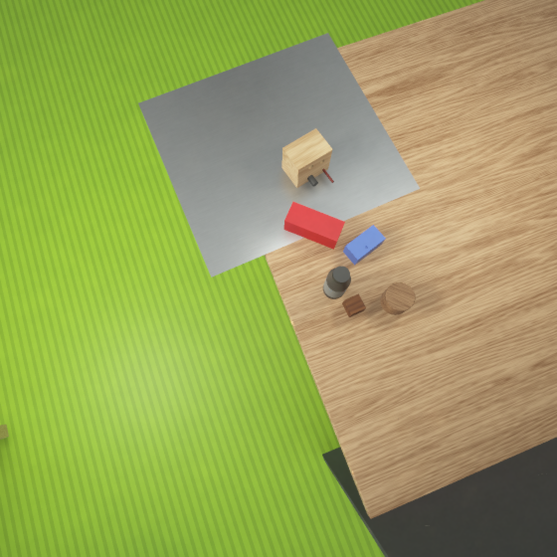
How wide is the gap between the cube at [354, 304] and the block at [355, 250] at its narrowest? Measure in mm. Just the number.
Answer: 66
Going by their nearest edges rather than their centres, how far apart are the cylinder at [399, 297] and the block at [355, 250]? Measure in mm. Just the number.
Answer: 77
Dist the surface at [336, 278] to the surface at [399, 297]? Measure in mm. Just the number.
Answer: 142
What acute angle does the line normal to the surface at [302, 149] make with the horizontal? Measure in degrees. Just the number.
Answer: 90
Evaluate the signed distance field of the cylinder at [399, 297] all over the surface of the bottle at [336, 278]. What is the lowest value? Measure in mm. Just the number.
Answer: 72
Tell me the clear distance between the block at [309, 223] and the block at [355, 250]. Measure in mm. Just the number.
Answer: 19
